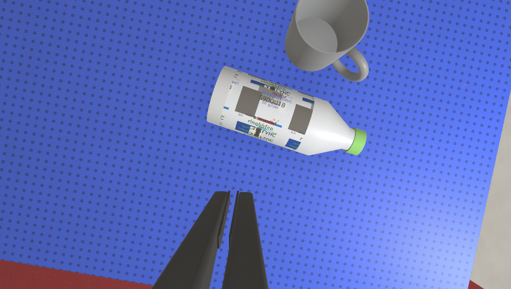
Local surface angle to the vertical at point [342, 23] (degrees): 2
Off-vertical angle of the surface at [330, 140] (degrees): 53
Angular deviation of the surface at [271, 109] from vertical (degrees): 89
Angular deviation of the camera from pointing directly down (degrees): 3
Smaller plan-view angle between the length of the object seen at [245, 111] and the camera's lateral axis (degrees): 19
